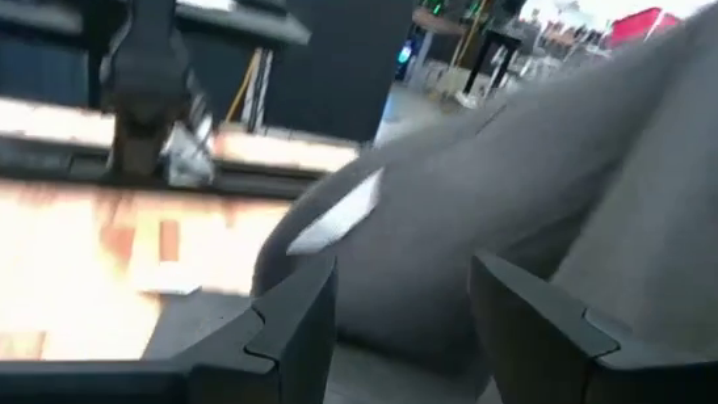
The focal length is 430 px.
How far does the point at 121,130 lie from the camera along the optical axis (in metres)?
0.459

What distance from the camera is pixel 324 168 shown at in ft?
2.205

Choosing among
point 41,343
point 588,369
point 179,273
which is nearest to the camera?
point 588,369

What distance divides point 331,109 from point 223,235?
6.126 feet

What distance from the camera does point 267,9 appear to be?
1.051 m

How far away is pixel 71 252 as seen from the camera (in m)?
0.379

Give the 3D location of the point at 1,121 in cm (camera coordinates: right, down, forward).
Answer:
(-42.7, -9.7, 51.6)

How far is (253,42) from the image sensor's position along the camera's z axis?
3.184 ft

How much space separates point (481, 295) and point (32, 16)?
1001 mm

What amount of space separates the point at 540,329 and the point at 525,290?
10mm

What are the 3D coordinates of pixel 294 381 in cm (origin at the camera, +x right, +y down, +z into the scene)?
(-1.0, 2.7, 6.5)

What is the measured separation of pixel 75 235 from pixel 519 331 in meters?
0.432

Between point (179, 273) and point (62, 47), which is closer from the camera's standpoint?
point (179, 273)

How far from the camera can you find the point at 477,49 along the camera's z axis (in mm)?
4410

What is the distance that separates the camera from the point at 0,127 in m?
0.502

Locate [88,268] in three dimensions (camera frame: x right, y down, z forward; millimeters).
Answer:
(-233, 57, 371)

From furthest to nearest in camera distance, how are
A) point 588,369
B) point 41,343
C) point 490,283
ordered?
point 41,343 → point 490,283 → point 588,369

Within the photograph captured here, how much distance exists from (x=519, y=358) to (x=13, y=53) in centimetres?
109.7

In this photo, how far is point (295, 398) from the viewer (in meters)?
0.067

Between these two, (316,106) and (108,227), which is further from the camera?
(316,106)

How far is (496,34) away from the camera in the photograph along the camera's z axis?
431.7cm

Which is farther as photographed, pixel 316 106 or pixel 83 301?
pixel 316 106

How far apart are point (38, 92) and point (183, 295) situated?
0.797 m
